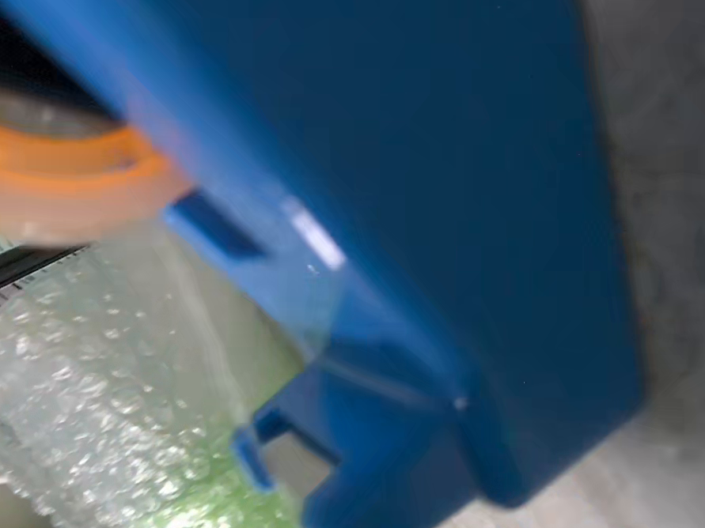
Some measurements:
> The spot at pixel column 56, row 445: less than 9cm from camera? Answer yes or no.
No
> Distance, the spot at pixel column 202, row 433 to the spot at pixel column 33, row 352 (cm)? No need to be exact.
I get 6cm.
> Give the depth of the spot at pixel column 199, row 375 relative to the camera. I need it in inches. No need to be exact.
The spot at pixel column 199, row 375 sits about 7in away.
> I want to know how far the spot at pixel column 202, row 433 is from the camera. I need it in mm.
Maybe 172mm.
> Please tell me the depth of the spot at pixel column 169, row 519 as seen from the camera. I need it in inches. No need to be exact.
The camera is 7in from the spot at pixel column 169, row 519.
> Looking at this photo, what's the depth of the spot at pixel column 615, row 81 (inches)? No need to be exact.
That's 2in.
